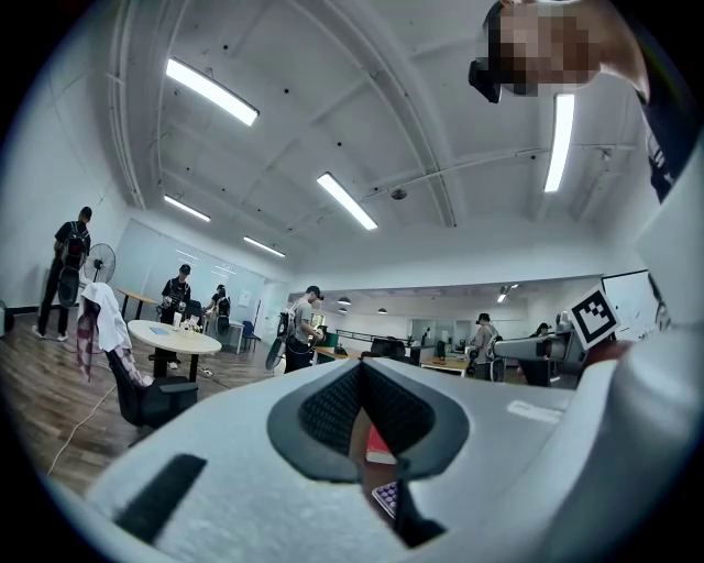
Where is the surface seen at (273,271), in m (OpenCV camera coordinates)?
(-2.793, -0.276, 5.232)

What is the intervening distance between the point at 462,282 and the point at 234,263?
19.087 ft

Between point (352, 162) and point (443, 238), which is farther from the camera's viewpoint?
point (443, 238)

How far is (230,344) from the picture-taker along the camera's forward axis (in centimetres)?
380.0

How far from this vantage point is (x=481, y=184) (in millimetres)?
2082

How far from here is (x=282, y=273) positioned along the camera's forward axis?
546.1 centimetres

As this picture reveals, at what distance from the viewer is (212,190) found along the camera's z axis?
10.076 feet

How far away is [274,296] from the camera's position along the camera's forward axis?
17.592 ft

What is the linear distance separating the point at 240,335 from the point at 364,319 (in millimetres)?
4063

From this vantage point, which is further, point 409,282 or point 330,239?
point 330,239

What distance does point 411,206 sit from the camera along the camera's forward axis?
10.010 feet

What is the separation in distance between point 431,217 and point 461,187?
95.6cm

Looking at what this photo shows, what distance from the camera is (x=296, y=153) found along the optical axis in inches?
91.28

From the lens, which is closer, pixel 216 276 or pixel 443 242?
pixel 443 242

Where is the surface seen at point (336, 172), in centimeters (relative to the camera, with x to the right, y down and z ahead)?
(-36.1, -191.0, 263.8)

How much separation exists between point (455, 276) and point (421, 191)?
5.396ft

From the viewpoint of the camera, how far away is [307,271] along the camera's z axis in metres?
5.551
